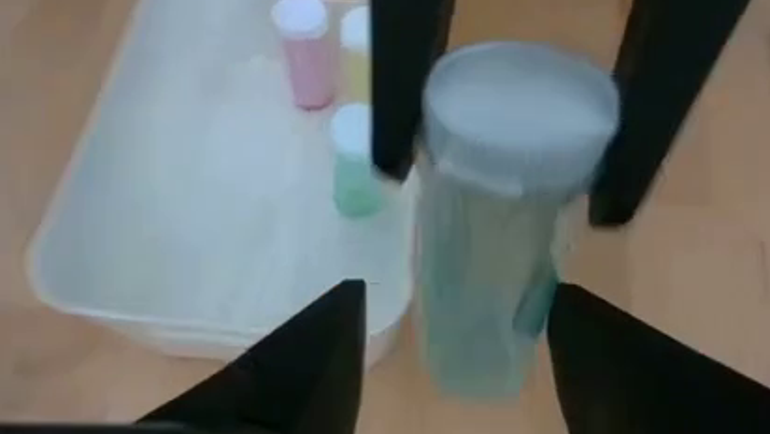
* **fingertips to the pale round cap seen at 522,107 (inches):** 1.7
